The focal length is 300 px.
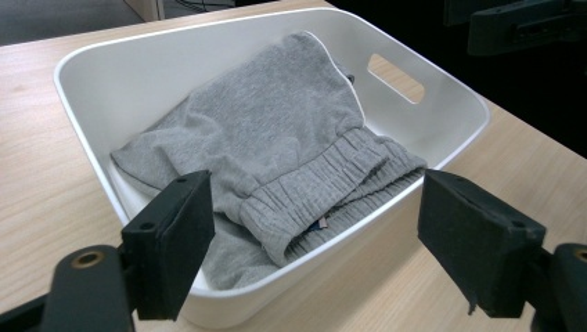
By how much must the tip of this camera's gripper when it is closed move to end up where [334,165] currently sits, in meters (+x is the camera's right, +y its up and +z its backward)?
(0.024, 0.007, -0.134)

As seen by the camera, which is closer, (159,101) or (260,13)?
(159,101)

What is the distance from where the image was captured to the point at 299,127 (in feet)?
0.88

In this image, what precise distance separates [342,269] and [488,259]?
0.17m

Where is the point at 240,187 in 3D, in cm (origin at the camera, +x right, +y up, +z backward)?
(-3.5, -1.5, -20.5)

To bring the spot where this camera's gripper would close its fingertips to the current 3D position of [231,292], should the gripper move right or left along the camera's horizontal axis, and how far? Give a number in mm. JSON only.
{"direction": "left", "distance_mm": 34}

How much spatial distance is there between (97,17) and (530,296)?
6.789 feet

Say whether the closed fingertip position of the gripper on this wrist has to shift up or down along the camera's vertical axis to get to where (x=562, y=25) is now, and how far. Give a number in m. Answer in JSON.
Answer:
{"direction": "up", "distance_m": 0.079}

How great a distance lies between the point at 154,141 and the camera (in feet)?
0.76

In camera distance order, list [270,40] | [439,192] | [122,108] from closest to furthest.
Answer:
1. [439,192]
2. [122,108]
3. [270,40]

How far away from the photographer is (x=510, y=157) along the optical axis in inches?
14.20

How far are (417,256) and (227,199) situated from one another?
16.4 cm

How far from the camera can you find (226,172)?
8.23 inches

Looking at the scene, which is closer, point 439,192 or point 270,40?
point 439,192

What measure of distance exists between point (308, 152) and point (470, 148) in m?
0.23

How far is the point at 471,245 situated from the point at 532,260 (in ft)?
0.04

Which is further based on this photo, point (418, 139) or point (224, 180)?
point (418, 139)

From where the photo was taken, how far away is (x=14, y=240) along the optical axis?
0.662 ft

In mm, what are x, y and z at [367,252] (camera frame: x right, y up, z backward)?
(61, -71, -244)

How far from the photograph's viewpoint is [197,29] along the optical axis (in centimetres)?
24.2

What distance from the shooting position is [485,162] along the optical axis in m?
0.35

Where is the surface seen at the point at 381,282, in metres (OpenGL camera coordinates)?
(0.069, -0.090, -0.229)

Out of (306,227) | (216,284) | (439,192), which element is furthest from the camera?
(306,227)

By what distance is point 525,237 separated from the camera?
6.4cm

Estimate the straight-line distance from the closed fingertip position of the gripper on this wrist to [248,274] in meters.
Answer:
0.10

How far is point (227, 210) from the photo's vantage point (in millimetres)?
201

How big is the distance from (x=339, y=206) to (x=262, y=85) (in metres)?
0.13
